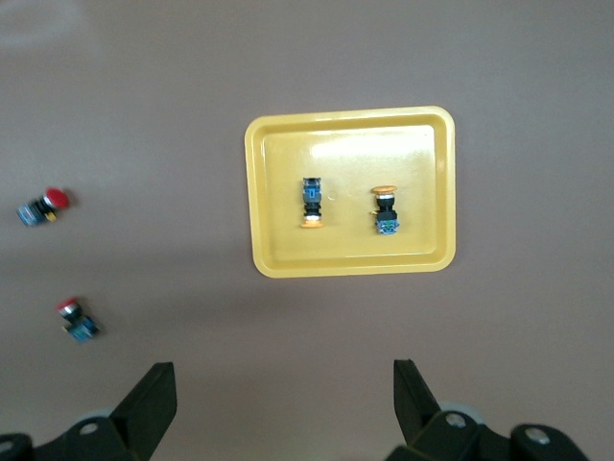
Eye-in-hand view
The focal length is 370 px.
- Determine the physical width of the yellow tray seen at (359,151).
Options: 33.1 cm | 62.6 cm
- 33.1 cm
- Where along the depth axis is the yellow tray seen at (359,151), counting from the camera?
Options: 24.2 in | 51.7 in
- 24.2 in
